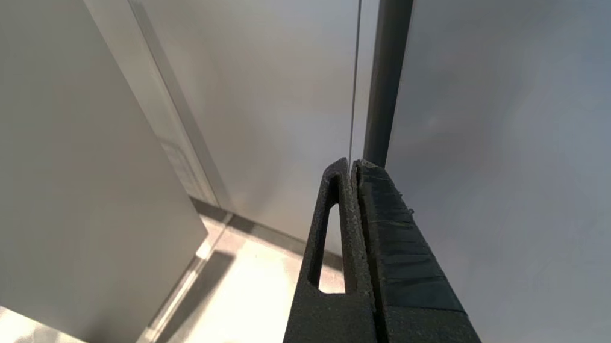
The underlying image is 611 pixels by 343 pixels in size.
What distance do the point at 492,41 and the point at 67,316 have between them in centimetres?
63.3

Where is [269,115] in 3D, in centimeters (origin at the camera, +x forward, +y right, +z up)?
(55.5, -5.0, 7.8)

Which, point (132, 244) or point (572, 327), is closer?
point (572, 327)

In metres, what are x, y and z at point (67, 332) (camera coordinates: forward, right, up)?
(0.572, -0.349, -0.237)

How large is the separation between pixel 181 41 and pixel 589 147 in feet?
1.52

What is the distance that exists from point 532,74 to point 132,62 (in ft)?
1.79

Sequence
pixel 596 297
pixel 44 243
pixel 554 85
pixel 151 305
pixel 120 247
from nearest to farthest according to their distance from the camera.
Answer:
pixel 554 85
pixel 596 297
pixel 44 243
pixel 120 247
pixel 151 305

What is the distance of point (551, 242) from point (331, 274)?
0.58 metres

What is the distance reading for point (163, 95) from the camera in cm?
63.4

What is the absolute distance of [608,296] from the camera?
37.2 cm

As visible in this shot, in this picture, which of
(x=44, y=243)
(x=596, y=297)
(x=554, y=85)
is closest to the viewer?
(x=554, y=85)

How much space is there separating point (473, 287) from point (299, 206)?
0.34 meters

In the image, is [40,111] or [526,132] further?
[40,111]

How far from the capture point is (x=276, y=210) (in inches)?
30.19

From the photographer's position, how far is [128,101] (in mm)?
542

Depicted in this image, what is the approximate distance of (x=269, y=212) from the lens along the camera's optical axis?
30.98 inches

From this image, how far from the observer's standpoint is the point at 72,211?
20.23 inches

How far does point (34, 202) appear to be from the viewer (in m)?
0.46

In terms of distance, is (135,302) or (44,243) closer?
(44,243)

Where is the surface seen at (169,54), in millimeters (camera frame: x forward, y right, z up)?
(547, -186, 160)

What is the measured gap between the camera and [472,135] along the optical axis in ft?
1.04

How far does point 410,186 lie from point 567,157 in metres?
0.15

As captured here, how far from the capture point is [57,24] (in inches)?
16.61
